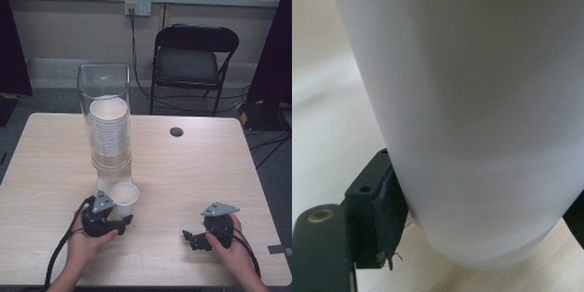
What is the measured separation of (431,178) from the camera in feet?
0.205

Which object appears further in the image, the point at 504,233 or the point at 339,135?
the point at 339,135

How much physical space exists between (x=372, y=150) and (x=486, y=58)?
0.132 meters

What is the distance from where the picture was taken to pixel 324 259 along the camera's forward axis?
54 millimetres

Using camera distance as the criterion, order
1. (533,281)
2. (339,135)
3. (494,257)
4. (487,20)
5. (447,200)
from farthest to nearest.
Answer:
(339,135) → (533,281) → (494,257) → (447,200) → (487,20)

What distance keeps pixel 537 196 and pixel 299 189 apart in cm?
12.6

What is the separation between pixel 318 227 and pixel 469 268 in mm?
81

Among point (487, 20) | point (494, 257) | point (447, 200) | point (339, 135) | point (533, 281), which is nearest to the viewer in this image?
point (487, 20)

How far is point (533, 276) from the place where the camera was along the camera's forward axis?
0.120 metres

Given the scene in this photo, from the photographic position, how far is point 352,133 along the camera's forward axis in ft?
0.538

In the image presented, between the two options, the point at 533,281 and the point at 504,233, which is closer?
the point at 504,233

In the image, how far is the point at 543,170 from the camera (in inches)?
2.14

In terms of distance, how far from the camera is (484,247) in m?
0.083

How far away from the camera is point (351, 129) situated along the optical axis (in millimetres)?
165

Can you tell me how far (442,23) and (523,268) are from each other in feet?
0.397

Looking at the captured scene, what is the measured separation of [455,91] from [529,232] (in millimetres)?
57

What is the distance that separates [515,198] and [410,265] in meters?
0.084

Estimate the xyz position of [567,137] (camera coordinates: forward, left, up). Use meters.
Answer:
(0.047, -0.024, 0.001)

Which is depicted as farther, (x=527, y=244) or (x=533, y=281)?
(x=533, y=281)

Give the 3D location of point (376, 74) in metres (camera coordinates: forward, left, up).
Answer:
(0.048, 0.011, 0.013)

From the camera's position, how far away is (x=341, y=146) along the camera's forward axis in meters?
0.158

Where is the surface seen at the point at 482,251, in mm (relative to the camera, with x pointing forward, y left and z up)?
(85, -15, -34)

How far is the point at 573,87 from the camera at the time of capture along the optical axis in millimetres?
39
